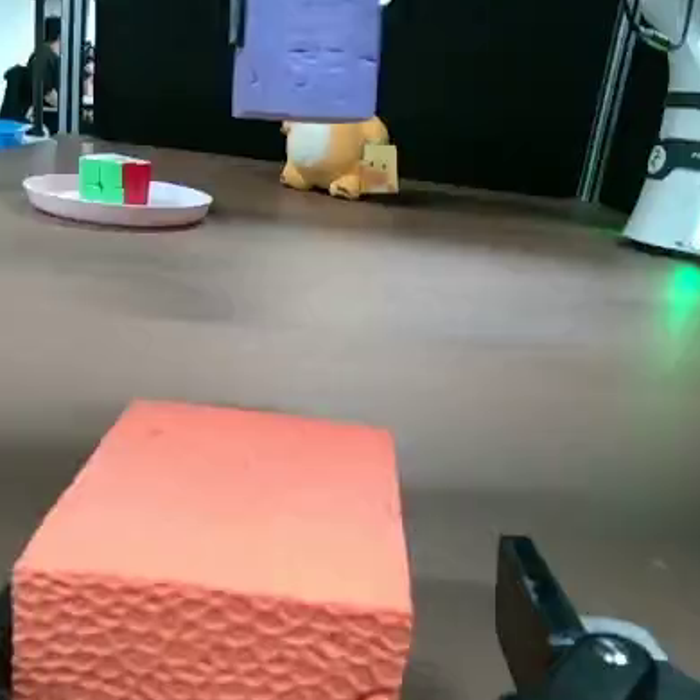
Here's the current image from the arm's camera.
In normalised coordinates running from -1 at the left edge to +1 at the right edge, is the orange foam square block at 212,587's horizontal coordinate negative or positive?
Negative

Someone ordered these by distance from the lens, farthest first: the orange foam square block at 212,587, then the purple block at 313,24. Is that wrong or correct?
Wrong

